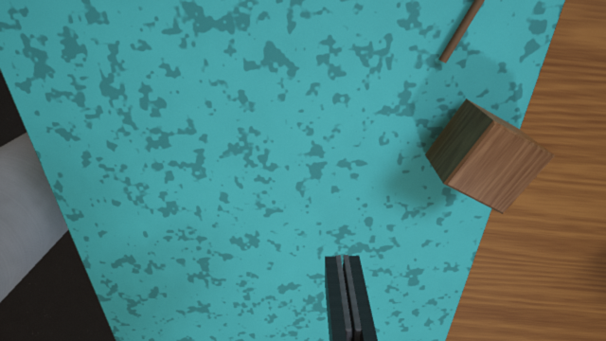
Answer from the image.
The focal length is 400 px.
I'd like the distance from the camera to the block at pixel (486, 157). 0.18 m.
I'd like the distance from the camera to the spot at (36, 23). 0.19 m.
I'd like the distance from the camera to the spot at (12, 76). 0.20 m.
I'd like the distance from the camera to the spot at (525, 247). 0.24 m.
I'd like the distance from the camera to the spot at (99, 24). 0.19 m.
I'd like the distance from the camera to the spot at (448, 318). 0.27 m.
